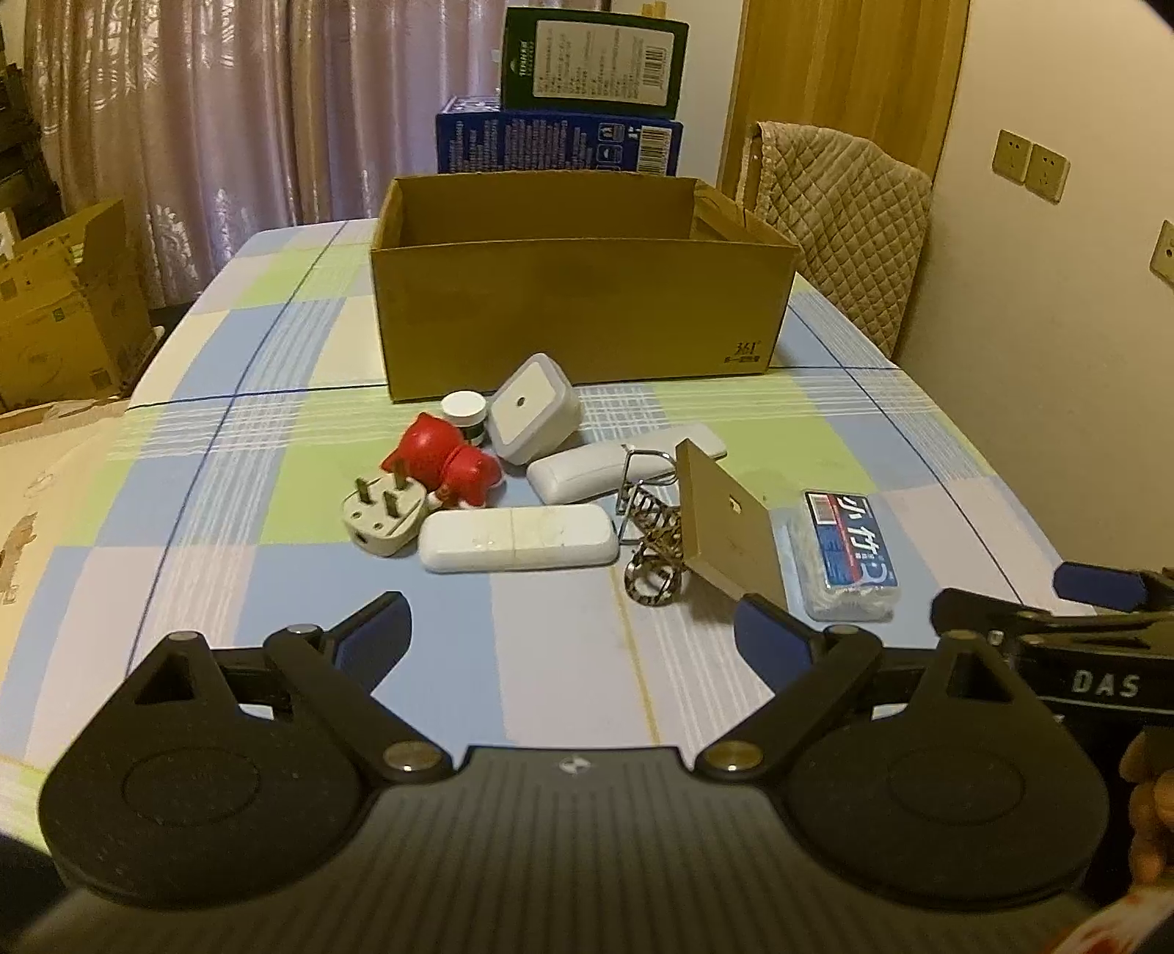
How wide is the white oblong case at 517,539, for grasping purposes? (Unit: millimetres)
That'd be about 38 mm.

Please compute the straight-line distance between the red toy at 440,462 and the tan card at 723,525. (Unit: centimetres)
Just about 17.0 cm.

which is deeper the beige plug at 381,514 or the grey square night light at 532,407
The grey square night light, I'd say.

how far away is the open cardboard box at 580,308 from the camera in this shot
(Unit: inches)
15.5 in or so.

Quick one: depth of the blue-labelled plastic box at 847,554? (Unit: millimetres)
I'd estimate 289 mm.

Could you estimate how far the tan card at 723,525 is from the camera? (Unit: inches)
I'd estimate 11.1 in.

